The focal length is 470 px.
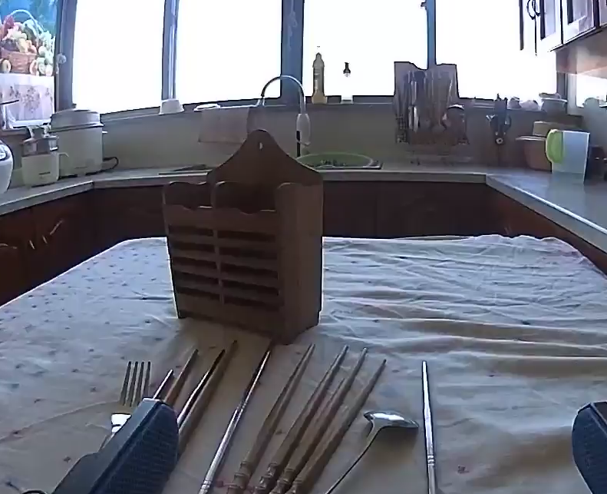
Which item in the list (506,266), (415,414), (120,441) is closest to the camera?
(120,441)

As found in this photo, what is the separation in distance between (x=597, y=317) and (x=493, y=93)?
74.36 inches

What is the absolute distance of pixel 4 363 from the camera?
1.208 ft

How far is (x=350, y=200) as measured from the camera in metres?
1.542

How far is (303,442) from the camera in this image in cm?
27.1

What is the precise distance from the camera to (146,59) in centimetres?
230.6

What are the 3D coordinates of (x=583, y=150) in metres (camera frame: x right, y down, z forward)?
(0.840, -0.306, 1.236)

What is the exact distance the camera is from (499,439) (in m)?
0.248

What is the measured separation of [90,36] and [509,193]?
7.796 ft

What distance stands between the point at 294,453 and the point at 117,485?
0.199m

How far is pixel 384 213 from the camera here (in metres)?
1.530

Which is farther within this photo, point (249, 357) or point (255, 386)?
point (249, 357)

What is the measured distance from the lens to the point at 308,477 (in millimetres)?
234

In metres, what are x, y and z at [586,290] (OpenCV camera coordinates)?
(0.336, 0.051, 0.491)

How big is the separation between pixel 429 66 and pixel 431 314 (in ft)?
6.271

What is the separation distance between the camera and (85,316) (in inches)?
19.02

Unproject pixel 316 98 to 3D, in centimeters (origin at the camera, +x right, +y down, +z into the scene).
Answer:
(4.6, -65.0, 201.2)

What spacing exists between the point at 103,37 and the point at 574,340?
8.875 ft

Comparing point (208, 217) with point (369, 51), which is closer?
point (208, 217)

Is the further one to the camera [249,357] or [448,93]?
[448,93]

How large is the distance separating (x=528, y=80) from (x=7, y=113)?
2.437 m

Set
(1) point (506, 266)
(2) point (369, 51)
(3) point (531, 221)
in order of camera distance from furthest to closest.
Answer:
(2) point (369, 51)
(3) point (531, 221)
(1) point (506, 266)

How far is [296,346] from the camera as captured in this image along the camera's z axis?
0.407m
